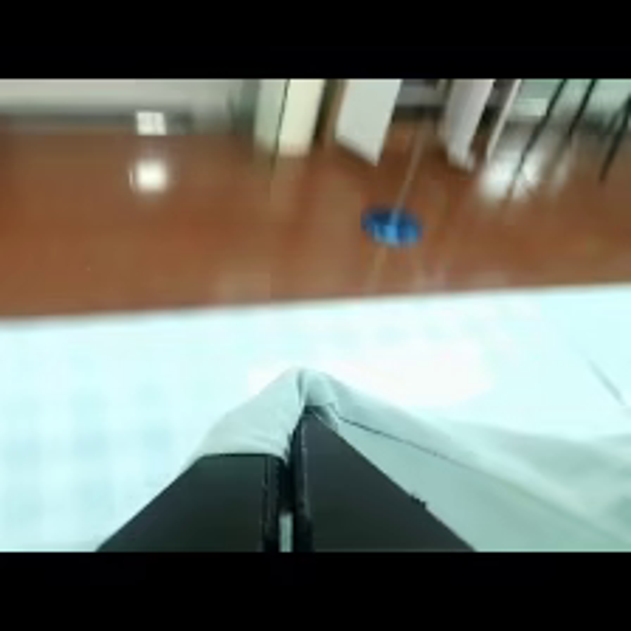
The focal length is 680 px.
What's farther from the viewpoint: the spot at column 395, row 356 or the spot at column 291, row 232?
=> the spot at column 291, row 232
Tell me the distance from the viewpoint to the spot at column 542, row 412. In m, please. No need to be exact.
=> approximately 1.0 metres
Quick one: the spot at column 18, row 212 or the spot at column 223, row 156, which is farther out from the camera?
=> the spot at column 223, row 156
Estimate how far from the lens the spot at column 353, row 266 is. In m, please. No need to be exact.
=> approximately 1.8 metres
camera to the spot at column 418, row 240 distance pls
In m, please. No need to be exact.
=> approximately 1.9 metres
